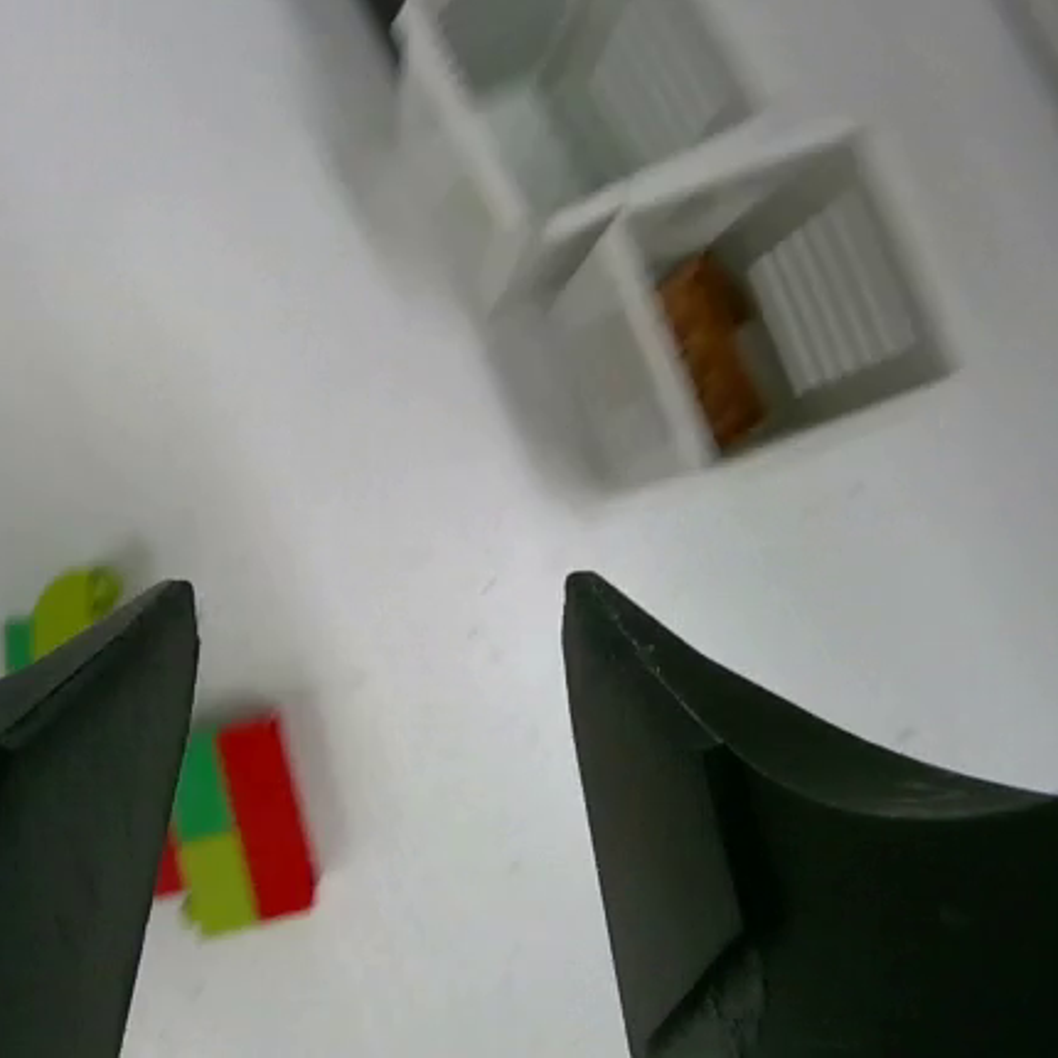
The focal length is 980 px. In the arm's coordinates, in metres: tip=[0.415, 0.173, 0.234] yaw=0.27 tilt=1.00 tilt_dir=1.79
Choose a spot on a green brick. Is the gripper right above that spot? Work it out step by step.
Green brick: at (202, 813)
Going straight down, the gripper lands at: (359, 601)
Gap right in the image ≈ -0.052 m
Gap up in the image ≈ -0.068 m
Image right, in the arm's axes = (cos(yaw), sin(yaw)) = (cos(0.27), sin(0.27)) = (0.964, 0.267)
Image up, in the arm's axes = (-sin(yaw), cos(yaw)) = (-0.267, 0.964)
Move = gap right × image right + gap up × image up = -0.052 × (0.964, 0.267) + (-0.068) × (-0.267, 0.964) = (-0.032, -0.079) m
Goal = tip + move = (0.415, 0.173) + (-0.032, -0.079) = (0.383, 0.094) m
Length of the move = √((-0.032)² + (-0.079)²) = 0.085 m
Lined up (within 0.02 m)? 0.085 ≥ 0.02, so no
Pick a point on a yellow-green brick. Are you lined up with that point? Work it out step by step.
Yellow-green brick: at (220, 904)
Going straight down, the gripper lands at: (359, 601)
Gap right in the image ≈ -0.046 m
Gap up in the image ≈ -0.097 m
Image right, in the arm's axes = (cos(yaw), sin(yaw)) = (cos(0.27), sin(0.27)) = (0.964, 0.267)
Image up, in the arm's axes = (-sin(yaw), cos(yaw)) = (-0.267, 0.964)
Move = gap right × image right + gap up × image up = -0.046 × (0.964, 0.267) + (-0.097) × (-0.267, 0.964) = (-0.018, -0.106) m
Goal = tip + move = (0.415, 0.173) + (-0.018, -0.106) = (0.397, 0.067) m
Length of the move = √((-0.018)² + (-0.106)²) = 0.108 m
Lined up (within 0.02 m)? 0.108 ≥ 0.02, so no
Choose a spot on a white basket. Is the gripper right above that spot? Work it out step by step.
White basket: at (793, 210)
Going straight down, the gripper lands at: (359, 601)
Gap right in the image ≈ 0.137 m
Gap up in the image ≈ 0.121 m
Image right, in the arm's axes = (cos(yaw), sin(yaw)) = (cos(0.27), sin(0.27)) = (0.964, 0.267)
Image up, in the arm's axes = (-sin(yaw), cos(yaw)) = (-0.267, 0.964)
Move = gap right × image right + gap up × image up = 0.137 × (0.964, 0.267) + 0.121 × (-0.267, 0.964) = (0.100, 0.153) m
Goal = tip + move = (0.415, 0.173) + (0.100, 0.153) = (0.515, 0.326) m
Length of the move = √(0.100² + 0.153²) = 0.183 m
Lined up (within 0.02 m)? 0.183 ≥ 0.02, so no
